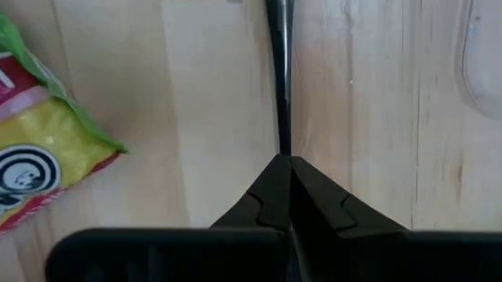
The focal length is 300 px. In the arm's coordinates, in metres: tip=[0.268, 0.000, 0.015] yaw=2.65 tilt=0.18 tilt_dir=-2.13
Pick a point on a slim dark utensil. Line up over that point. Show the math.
Slim dark utensil: pixel (283, 138)
Where the gripper would land: (284, 146)
Offset right in the image ≈ -0.001 m
Offset up in the image ≈ 0.004 m
Image right, in the arm's axes = (cos(yaw), sin(yaw)) = (cos(2.65), sin(2.65)) = (-0.882, 0.472)
Image up, in the arm's axes = (-sin(yaw), cos(yaw)) = (-0.472, -0.882)
Move = offset right · image right + offset up · image up = -0.001 · (-0.882, 0.472) + 0.004 · (-0.472, -0.882) = (-0.001, -0.004) m
Target = tip + move = (0.268, 0.000) + (-0.001, -0.004) = (0.267, -0.004) m
Distance to move = √((-0.001)² + (-0.004)²) = 0.004 m
Lined up before the move (within 0.02 m)? 0.004 < 0.02, so yes
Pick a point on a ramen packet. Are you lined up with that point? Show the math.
Ramen packet: pixel (21, 162)
Where the gripper would land: (284, 146)
Offset right in the image ≈ -0.098 m
Offset up in the image ≈ 0.002 m
Image right, in the arm's axes = (cos(yaw), sin(yaw)) = (cos(2.65), sin(2.65)) = (-0.882, 0.472)
Image up, in the arm's axes = (-sin(yaw), cos(yaw)) = (-0.472, -0.882)
Move = offset right · image right + offset up · image up = -0.098 · (-0.882, 0.472) + 0.002 · (-0.472, -0.882) = (0.085, -0.048) m
Target = tip + move = (0.268, 0.000) + (0.085, -0.048) = (0.353, -0.048) m
Distance to move = √(0.085² + (-0.048)²) = 0.098 m
Lined up (within 0.02 m)? 0.098 ≥ 0.02, so no
